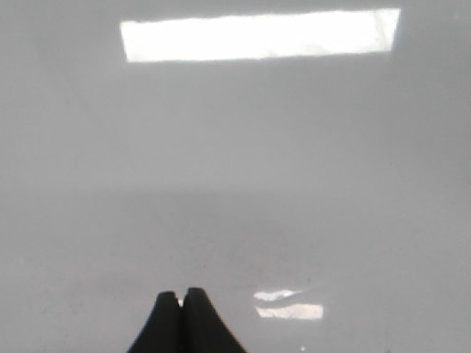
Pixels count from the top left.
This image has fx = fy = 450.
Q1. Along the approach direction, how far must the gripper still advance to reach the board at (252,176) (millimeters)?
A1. Still 85mm.

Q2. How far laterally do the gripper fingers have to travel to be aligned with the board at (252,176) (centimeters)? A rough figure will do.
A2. It comes to 3cm to the right.

